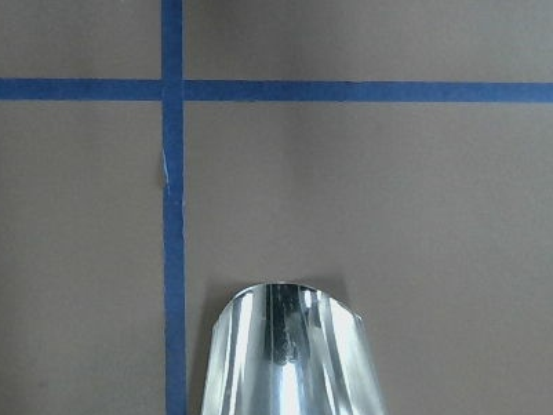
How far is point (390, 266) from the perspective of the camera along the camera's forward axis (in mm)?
329

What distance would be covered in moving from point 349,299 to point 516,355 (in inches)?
3.85

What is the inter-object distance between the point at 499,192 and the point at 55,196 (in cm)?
22.3

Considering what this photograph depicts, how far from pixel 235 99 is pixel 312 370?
136mm

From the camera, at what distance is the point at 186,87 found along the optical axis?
0.986 ft

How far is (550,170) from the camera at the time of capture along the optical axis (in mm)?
345

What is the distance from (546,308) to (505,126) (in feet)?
0.326

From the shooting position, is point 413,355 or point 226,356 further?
point 413,355

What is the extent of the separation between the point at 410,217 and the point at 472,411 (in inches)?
4.30

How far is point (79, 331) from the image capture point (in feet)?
0.972

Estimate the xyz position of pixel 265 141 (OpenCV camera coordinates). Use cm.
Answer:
(-0.5, -3.2, 31.1)

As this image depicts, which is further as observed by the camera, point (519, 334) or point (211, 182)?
point (519, 334)

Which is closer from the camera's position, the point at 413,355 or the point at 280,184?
the point at 280,184

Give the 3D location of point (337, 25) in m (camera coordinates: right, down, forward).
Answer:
(0.029, -0.089, 0.315)

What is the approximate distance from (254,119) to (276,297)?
0.285ft

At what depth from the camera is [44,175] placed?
0.288 meters

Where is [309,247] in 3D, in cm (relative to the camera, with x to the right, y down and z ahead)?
(1.6, 2.0, 31.9)

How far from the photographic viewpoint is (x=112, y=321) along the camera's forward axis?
0.299m

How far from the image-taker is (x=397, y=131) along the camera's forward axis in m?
0.325

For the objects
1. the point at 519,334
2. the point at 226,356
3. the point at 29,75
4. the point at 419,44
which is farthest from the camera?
the point at 519,334

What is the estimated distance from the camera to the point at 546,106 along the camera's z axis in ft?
1.124

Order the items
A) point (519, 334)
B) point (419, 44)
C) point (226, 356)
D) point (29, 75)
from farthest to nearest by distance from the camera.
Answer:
point (519, 334)
point (419, 44)
point (226, 356)
point (29, 75)

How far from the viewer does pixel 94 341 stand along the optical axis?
0.298m
